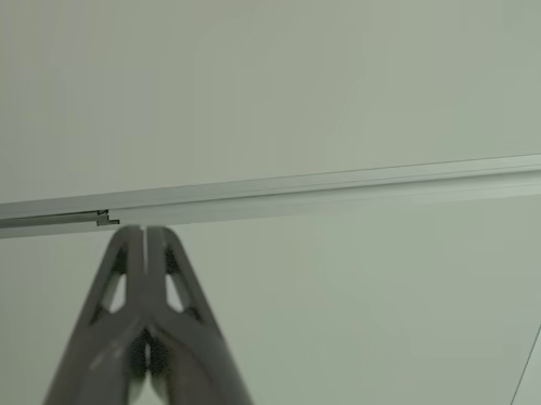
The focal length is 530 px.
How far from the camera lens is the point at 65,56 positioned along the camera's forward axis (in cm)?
62.0

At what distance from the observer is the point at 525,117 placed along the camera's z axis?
2.721 ft

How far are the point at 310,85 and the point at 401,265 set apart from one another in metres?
0.353

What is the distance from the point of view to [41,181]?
2.268 ft

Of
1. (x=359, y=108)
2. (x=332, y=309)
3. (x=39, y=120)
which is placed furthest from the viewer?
(x=332, y=309)

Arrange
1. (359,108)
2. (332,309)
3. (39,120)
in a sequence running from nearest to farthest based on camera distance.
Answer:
1. (39,120)
2. (359,108)
3. (332,309)

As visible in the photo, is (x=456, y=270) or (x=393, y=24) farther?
(x=456, y=270)

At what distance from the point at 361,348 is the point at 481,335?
212 mm

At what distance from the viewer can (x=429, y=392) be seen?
1066 mm

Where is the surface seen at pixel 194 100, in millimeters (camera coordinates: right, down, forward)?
(-99, -136, 697)

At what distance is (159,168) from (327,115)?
24.2cm

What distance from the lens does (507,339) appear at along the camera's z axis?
1.038 meters

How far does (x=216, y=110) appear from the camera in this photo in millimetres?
713

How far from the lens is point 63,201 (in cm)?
71.4

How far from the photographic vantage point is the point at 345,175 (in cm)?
81.2

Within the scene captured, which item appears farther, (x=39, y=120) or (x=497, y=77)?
(x=497, y=77)

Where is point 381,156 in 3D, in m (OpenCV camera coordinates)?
(0.155, -0.067, 0.812)

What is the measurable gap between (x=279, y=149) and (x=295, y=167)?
0.129 feet

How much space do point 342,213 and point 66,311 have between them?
1.497ft

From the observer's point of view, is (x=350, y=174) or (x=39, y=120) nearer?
(x=39, y=120)

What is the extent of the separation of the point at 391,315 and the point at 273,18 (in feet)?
1.792

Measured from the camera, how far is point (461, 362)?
1.041 metres

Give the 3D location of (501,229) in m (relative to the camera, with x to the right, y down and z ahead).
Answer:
(0.354, 0.041, 0.913)
